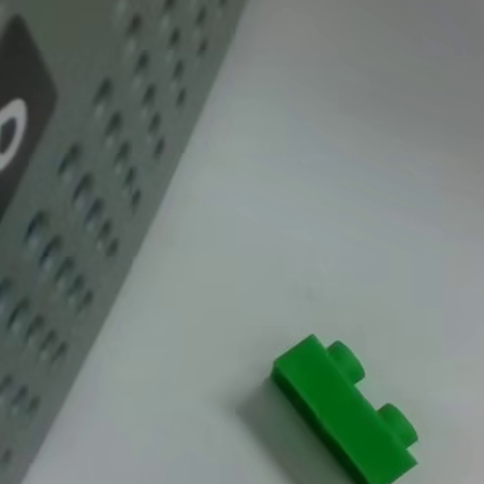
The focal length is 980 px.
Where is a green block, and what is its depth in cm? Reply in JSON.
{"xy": [317, 375], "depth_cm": 19.0}
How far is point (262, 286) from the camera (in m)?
0.21
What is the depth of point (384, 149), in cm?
21.1
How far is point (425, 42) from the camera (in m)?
0.21
